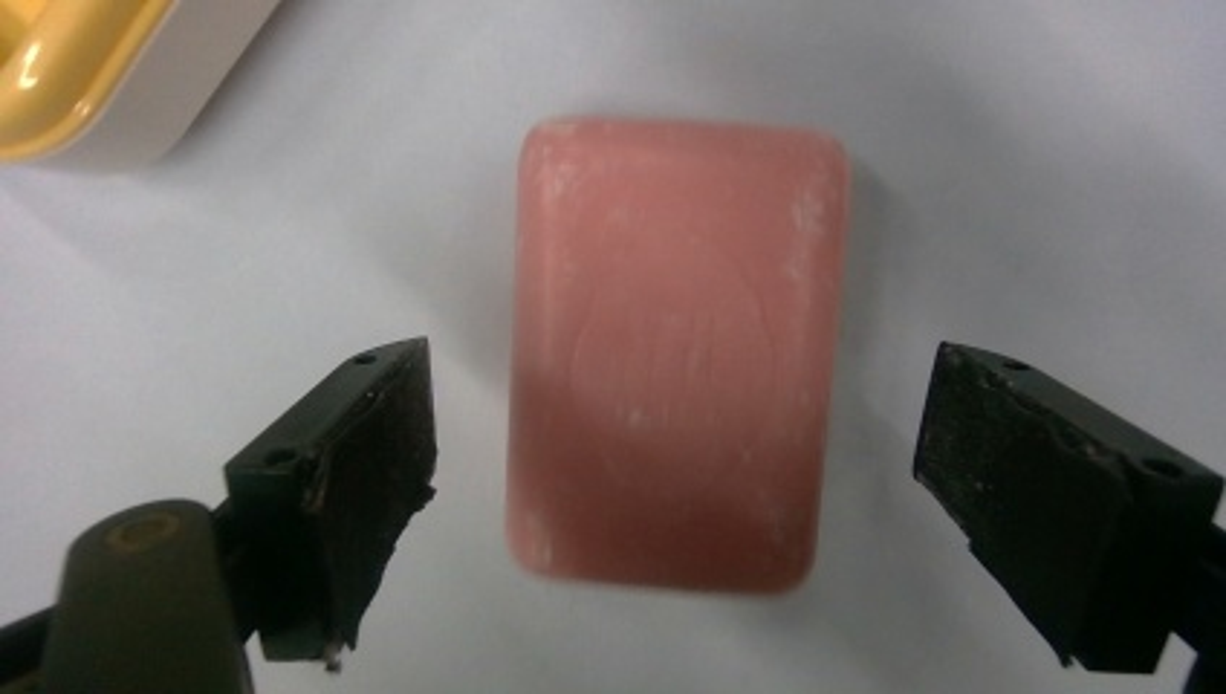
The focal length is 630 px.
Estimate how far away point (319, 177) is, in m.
0.13
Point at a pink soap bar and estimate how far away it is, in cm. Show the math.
Pixel: (678, 267)
Edge pixels: (662, 584), (687, 122)
Size in pixels = √((687 − 662)² + (584 − 122)²) = 463 px
True size ≈ 7.6 cm
Distance from the camera = focal length × true size / size in pixels = 630 × 7.6 / 463 = 10.3 cm
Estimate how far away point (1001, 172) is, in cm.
12.3
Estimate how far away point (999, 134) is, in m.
0.12
